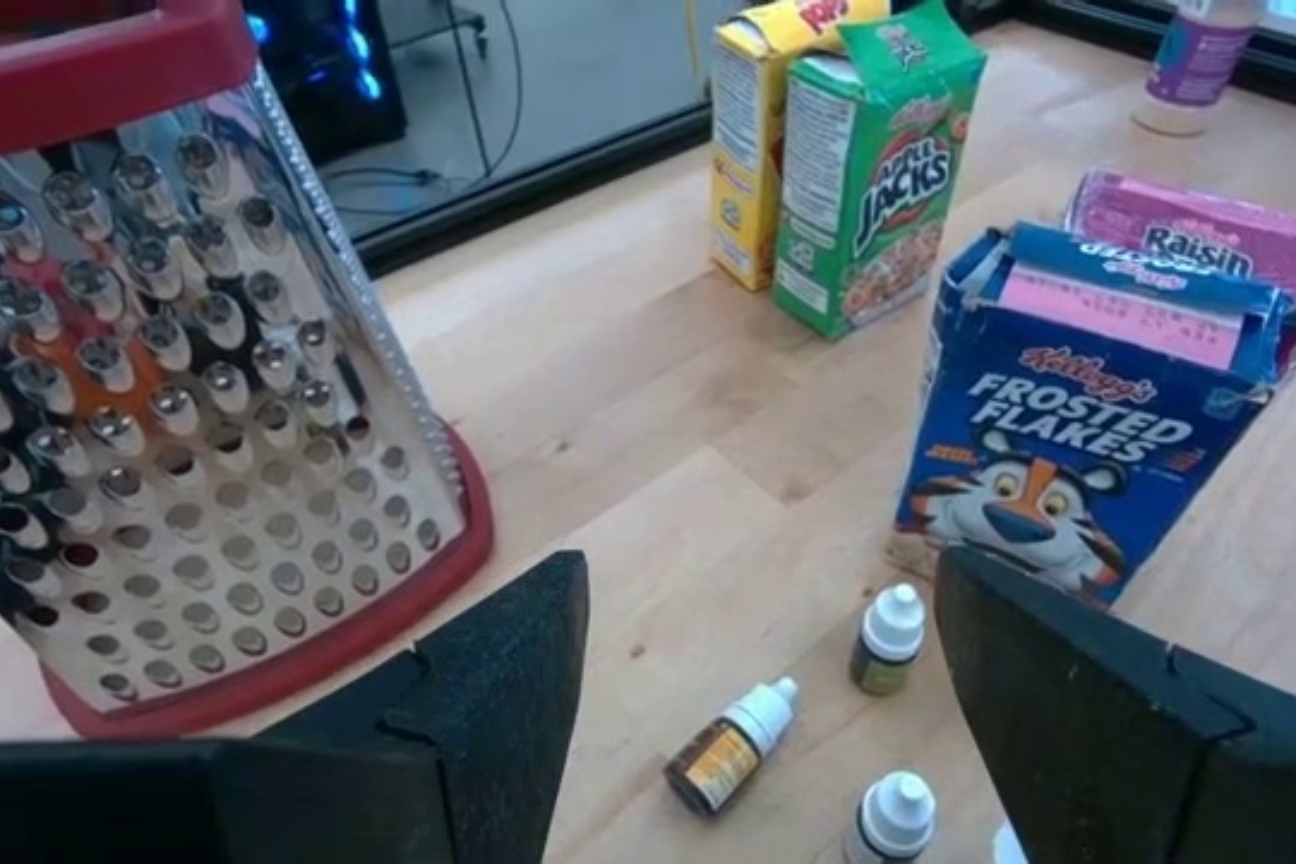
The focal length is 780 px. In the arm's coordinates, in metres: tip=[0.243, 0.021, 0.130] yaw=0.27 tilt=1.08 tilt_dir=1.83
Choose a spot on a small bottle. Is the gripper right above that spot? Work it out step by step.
Small bottle: pixel (714, 766)
Going straight down, the gripper lands at: (712, 853)
Error right in the image: about 0.001 m
Error up in the image: about 0.018 m
Image right, in the arm's axes = (cos(yaw), sin(yaw)) = (cos(0.27), sin(0.27)) = (0.964, 0.267)
Image up, in the arm's axes = (-sin(yaw), cos(yaw)) = (-0.267, 0.964)
Move = error right * image right + error up * image up = 0.001 * (0.964, 0.267) + 0.018 * (-0.267, 0.964) = (-0.004, 0.018) m
New position = tip + move = (0.243, 0.021) + (-0.004, 0.018) = (0.239, 0.039) m
Length of the move = sqrt((-0.004)^2 + 0.018^2) = 0.018 m
Lined up (within 0.02 m)? 0.018 < 0.02, so yes
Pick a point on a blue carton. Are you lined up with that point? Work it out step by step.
Blue carton: pixel (1102, 344)
Going straight down, the gripper lands at: (712, 853)
Error right in the image: about 0.091 m
Error up in the image: about 0.083 m
Image right, in the arm's axes = (cos(yaw), sin(yaw)) = (cos(0.27), sin(0.27)) = (0.964, 0.267)
Image up, in the arm's axes = (-sin(yaw), cos(yaw)) = (-0.267, 0.964)
Move = error right * image right + error up * image up = 0.091 * (0.964, 0.267) + 0.083 * (-0.267, 0.964) = (0.066, 0.104) m
New position = tip + move = (0.243, 0.021) + (0.066, 0.104) = (0.309, 0.125) m
Length of the move = sqrt(0.066^2 + 0.104^2) = 0.123 m
Lined up (within 0.02 m)? 0.123 >= 0.02, so no
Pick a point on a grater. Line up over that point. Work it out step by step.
Grater: pixel (202, 495)
Going straight down, the gripper lands at: (712, 853)
Error right in the image: about -0.140 m
Error up in the image: about 0.070 m
Image right, in the arm's axes = (cos(yaw), sin(yaw)) = (cos(0.27), sin(0.27)) = (0.964, 0.267)
Image up, in the arm's axes = (-sin(yaw), cos(yaw)) = (-0.267, 0.964)
Move = error right * image right + error up * image up = -0.140 * (0.964, 0.267) + 0.070 * (-0.267, 0.964) = (-0.154, 0.030) m
New position = tip + move = (0.243, 0.021) + (-0.154, 0.030) = (0.089, 0.051) m
Length of the move = sqrt((-0.154)^2 + 0.030^2) = 0.157 m
Lined up to begin with (within 0.02 m)? 0.157 >= 0.02, so no
